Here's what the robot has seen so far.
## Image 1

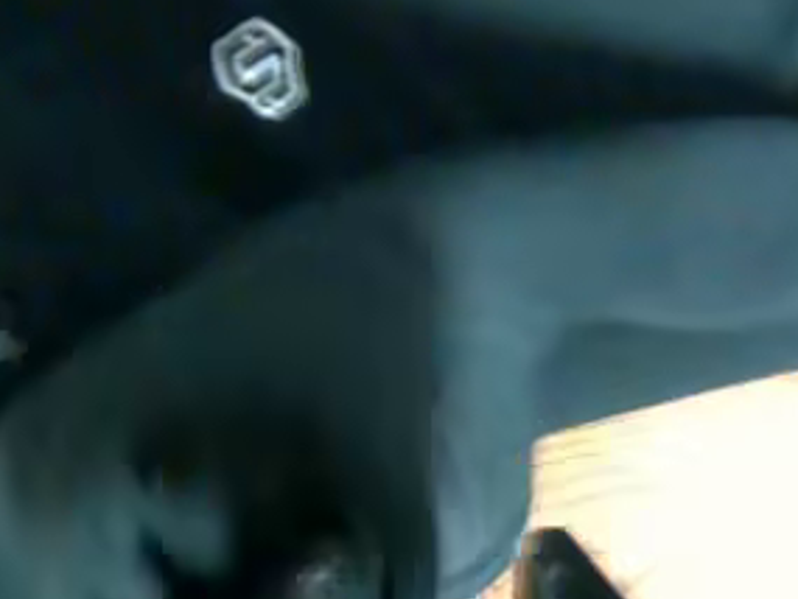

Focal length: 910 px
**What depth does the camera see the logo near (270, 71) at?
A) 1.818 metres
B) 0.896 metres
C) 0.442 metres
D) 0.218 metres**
D

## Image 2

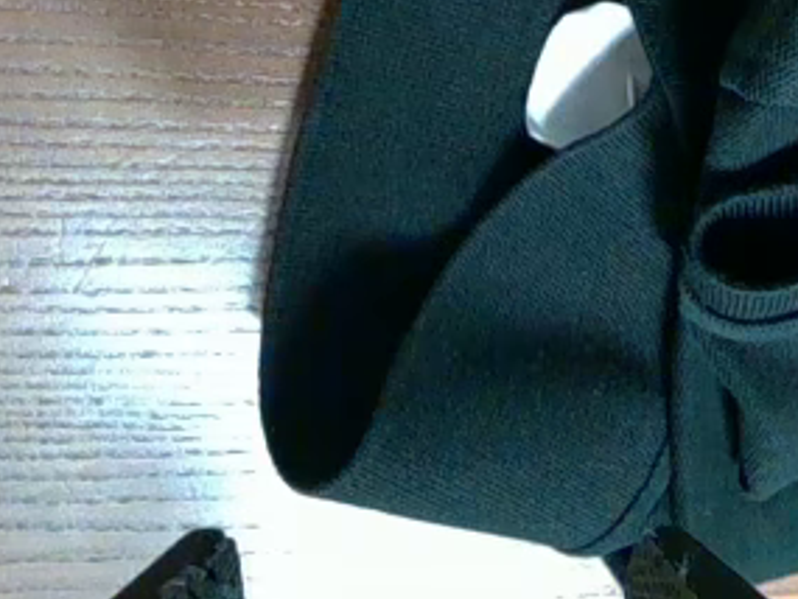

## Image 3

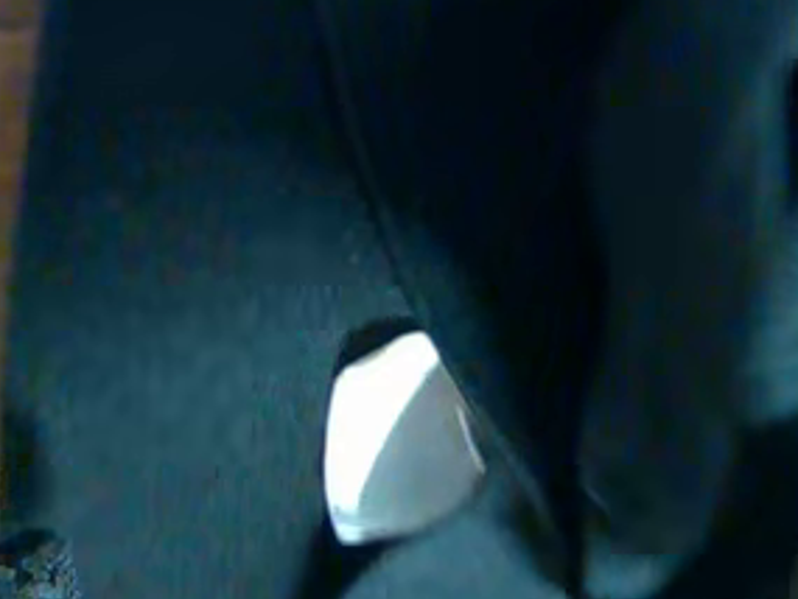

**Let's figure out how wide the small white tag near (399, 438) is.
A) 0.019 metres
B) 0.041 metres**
A

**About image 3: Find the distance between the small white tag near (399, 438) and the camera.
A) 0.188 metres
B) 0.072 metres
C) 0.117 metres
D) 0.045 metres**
C

